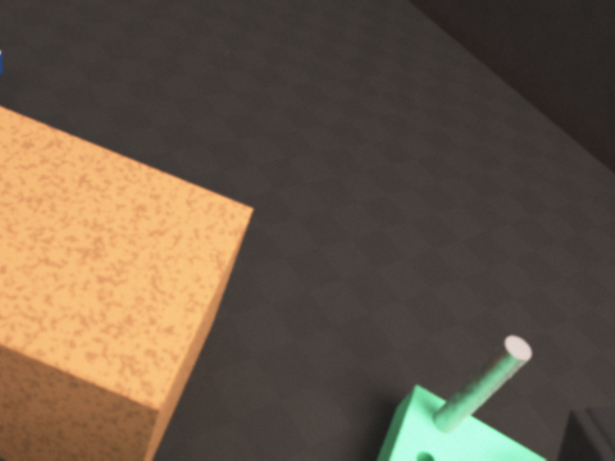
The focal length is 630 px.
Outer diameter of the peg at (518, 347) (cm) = 0.8 cm
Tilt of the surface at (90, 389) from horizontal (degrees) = 90°
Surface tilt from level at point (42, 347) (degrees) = 1°
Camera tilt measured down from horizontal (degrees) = 42°
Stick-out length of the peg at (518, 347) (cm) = 4.9 cm
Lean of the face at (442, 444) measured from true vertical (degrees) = 90°
